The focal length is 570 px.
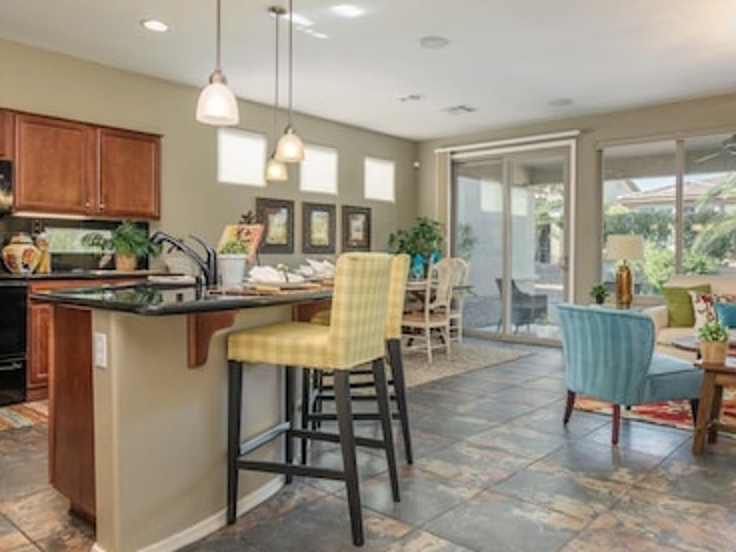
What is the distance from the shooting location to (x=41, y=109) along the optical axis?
4.80m

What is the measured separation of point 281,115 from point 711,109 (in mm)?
4691

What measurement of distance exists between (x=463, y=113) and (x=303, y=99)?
189cm

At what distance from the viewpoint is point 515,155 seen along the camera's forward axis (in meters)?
7.37

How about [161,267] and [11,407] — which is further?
[161,267]

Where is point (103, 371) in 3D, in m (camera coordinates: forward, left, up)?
(2.14, 0.94, -0.33)

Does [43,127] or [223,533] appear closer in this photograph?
[223,533]

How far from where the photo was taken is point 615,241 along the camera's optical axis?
5.73 metres

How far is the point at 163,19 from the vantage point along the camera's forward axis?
406cm

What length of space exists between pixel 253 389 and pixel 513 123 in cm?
565

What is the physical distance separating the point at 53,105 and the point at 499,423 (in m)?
4.38

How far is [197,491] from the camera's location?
2.41m

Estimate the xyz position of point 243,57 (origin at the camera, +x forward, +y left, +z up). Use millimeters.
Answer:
(4834, 1050, 1877)

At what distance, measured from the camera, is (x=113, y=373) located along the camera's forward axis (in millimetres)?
2095

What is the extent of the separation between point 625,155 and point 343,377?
17.8 feet

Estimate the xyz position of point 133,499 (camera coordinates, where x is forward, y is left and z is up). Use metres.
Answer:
(2.18, 0.84, -0.80)

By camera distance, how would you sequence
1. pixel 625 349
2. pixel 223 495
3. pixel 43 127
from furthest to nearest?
pixel 43 127 → pixel 625 349 → pixel 223 495

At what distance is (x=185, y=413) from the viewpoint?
234 centimetres

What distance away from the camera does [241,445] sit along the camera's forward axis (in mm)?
2533

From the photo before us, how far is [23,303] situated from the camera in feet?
14.6

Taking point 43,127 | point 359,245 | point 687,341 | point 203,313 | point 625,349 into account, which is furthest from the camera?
point 359,245

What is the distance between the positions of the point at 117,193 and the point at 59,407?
2968mm

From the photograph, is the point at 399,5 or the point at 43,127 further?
the point at 43,127
